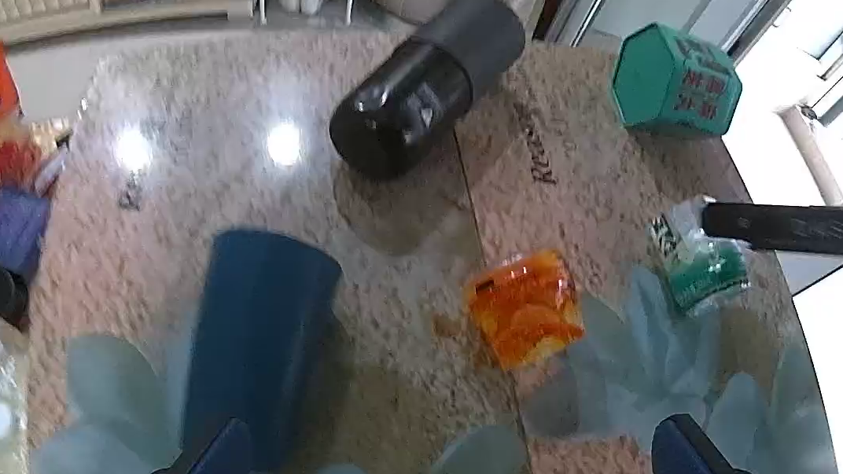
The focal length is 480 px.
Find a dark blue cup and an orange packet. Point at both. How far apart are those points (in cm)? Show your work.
Dark blue cup: at (259, 331), depth ≈ 21.9 cm
Orange packet: at (524, 308), depth ≈ 26.6 cm
Difference across the image ≈ 13.3 cm
Depth difference = 26.6 − 21.9 = 4.7 cm
Total distance = √(difference across the image² + depth difference²) = √(13.3² + 4.7²) = 14.1 cm
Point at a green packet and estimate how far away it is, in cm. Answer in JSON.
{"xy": [696, 261], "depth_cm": 33.0}
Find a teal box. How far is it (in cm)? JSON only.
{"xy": [677, 80], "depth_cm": 36.8}
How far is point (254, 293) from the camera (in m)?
0.22
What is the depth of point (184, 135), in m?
0.32
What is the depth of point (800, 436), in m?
0.35
